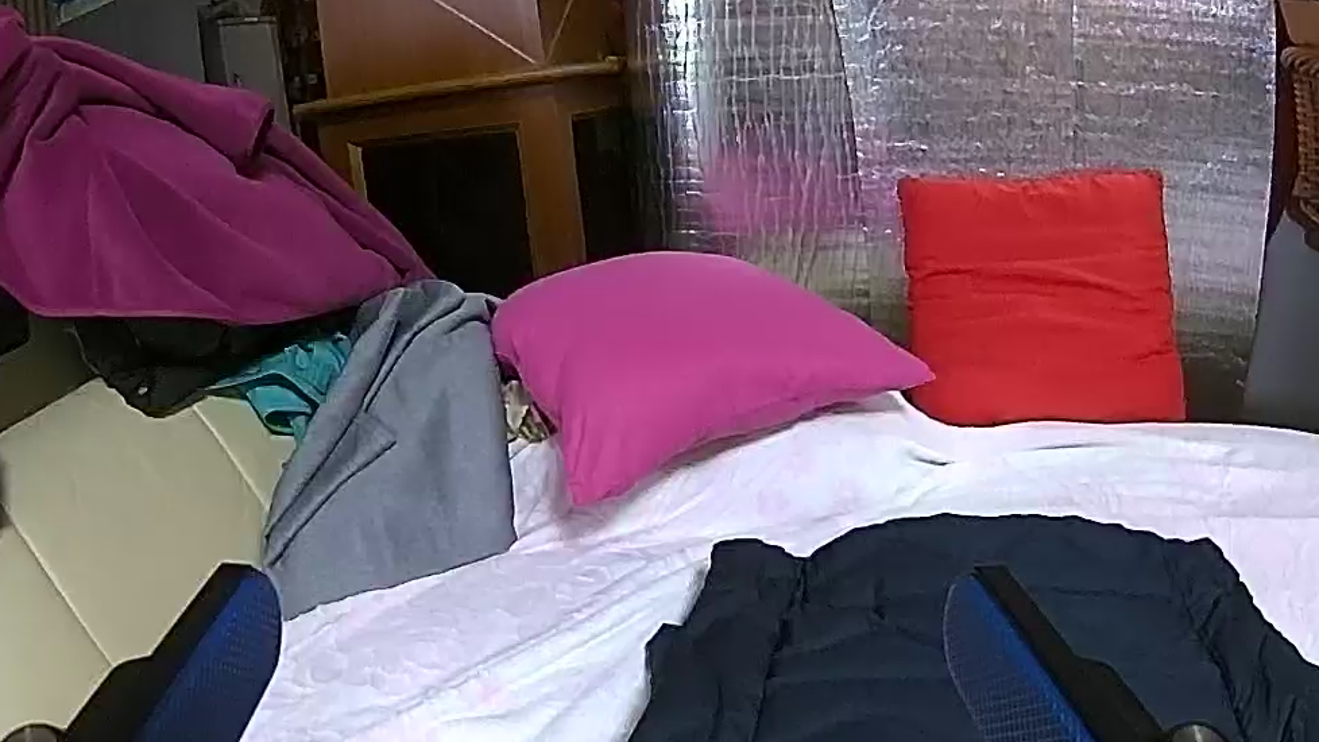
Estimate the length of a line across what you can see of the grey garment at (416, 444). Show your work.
Actual size ≈ 23.0 cm
Edges: (289, 456), (508, 436)
Apparent size = √((508 − 289)² + (456 − 436)²) = 220 px
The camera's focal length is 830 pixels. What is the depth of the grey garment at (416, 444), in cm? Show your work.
Depth = focal length × actual size / apparent size = 830 × 23.0 / 220 = 86.8 cm
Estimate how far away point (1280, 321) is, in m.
0.986
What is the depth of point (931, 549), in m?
0.568
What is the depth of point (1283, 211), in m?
0.927
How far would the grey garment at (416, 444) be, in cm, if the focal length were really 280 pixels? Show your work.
Depth = focal length × actual size / apparent size = 280 × 23.0 / 220 = 29.3 cm
